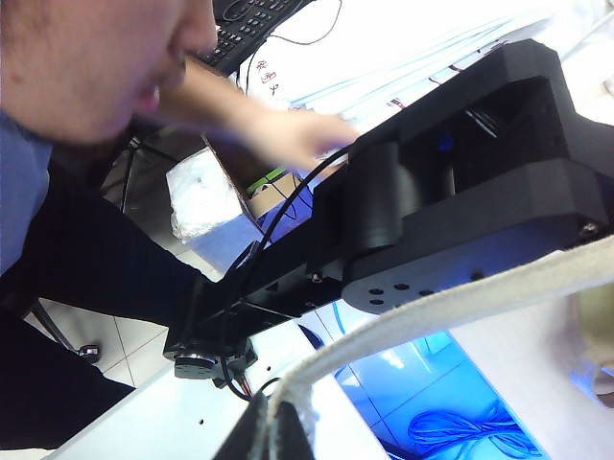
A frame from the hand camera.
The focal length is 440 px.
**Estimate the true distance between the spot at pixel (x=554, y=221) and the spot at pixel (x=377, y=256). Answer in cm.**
7.2 centimeters

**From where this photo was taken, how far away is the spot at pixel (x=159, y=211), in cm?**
169.9 centimeters

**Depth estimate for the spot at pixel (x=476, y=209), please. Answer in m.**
0.157 meters

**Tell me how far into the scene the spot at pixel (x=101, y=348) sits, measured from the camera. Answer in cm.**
150.5 centimeters

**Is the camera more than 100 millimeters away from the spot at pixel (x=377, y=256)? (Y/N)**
Y

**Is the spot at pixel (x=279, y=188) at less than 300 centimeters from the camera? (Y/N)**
Y

